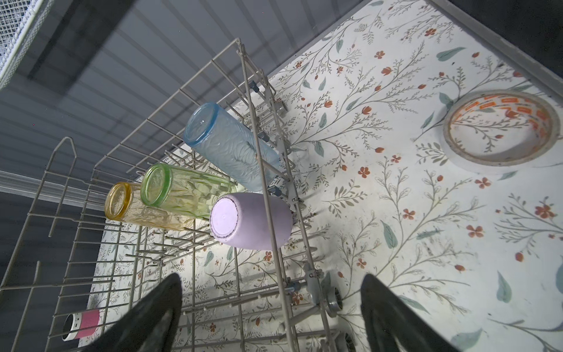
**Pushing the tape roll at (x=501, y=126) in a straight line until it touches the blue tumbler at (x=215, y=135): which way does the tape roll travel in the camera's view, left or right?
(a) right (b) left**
b

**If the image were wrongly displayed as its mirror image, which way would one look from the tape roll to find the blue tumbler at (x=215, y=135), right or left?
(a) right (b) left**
a

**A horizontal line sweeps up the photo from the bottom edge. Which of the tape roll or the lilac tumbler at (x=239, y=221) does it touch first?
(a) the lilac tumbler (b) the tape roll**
a

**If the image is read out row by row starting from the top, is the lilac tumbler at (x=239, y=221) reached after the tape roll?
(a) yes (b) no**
a

